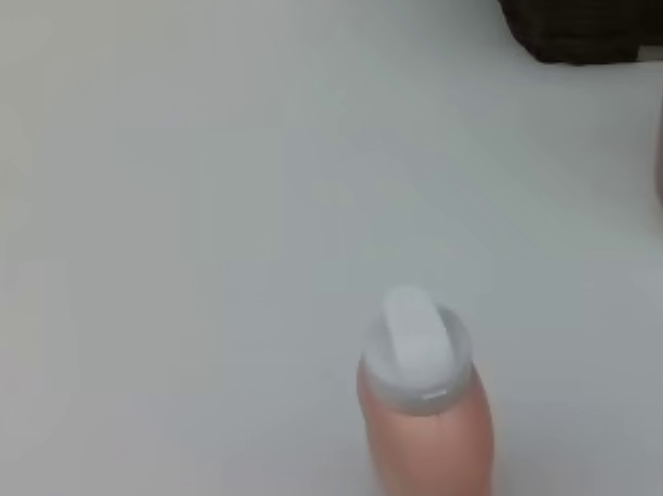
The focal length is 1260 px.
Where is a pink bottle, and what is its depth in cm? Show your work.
Pixel: (430, 480)
Edges: (369, 460), (493, 445)
Apparent size = √((493 − 369)² + (460 − 445)²) = 125 px
True size ≈ 3.5 cm
Depth = focal length × true size / apparent size = 1260 × 3.5 / 125 = 35.3 cm
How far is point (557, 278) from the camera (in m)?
0.467
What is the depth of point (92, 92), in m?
0.534
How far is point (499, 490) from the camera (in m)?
0.411
